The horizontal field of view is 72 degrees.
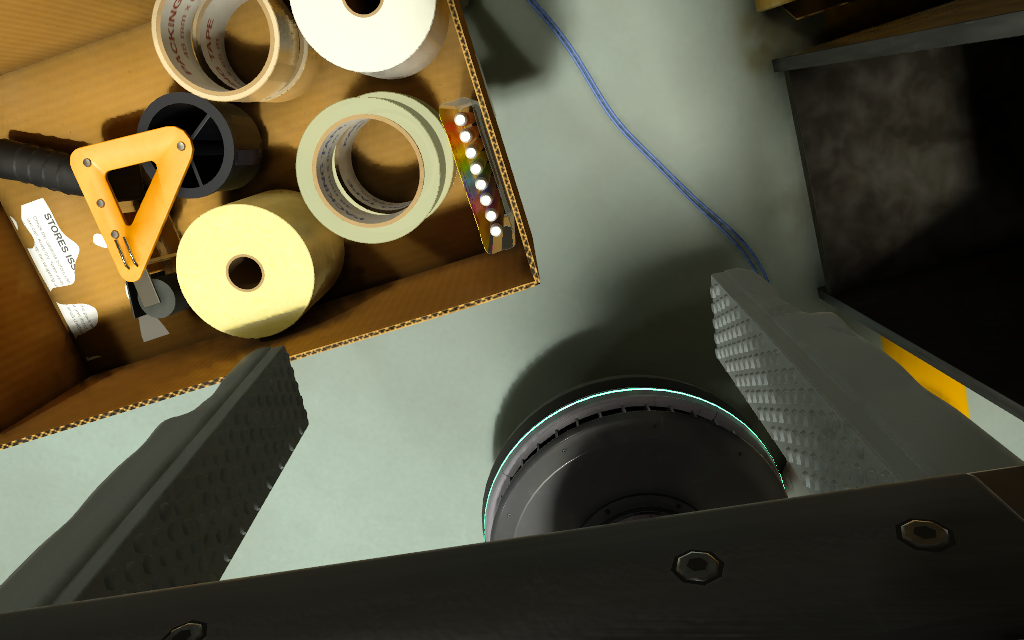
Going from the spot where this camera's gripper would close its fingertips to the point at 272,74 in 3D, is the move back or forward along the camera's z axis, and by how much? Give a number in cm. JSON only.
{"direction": "forward", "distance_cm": 31.4}

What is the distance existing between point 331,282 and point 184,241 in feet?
0.405

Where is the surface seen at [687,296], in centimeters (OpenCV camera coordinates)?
(27.7, -3.7, 111.1)

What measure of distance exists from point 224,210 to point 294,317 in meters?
0.093

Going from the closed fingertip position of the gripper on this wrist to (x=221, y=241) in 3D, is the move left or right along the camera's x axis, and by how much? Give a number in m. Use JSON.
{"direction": "left", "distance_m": 0.214}

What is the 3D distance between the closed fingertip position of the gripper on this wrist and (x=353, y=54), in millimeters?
374

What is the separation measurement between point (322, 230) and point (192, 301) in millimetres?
114

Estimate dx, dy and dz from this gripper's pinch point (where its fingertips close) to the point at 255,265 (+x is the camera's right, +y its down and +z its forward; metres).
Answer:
(-0.210, -0.054, 0.399)

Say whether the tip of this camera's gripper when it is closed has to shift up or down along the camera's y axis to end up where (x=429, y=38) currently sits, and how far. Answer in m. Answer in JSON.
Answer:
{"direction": "up", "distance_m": 0.209}

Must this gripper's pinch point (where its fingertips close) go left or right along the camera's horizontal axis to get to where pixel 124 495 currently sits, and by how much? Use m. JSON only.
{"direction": "left", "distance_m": 0.064}

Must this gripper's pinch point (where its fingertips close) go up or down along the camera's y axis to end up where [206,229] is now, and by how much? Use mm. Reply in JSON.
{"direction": "up", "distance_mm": 75}

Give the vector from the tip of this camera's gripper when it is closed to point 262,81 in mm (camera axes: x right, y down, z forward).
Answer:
(-174, -177, 313)

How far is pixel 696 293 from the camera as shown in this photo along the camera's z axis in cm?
111.0

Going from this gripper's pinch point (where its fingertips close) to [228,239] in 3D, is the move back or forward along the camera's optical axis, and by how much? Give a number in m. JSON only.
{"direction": "forward", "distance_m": 0.339}

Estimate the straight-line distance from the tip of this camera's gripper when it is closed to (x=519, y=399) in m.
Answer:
0.983

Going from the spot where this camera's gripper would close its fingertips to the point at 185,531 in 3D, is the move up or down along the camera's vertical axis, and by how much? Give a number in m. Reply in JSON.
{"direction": "down", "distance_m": 0.029}

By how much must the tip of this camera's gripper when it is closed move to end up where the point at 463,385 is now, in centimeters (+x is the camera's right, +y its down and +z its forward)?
(-7.7, 9.9, 96.8)

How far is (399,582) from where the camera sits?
0.233ft

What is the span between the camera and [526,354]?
1138 mm

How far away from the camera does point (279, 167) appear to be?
23.98 inches
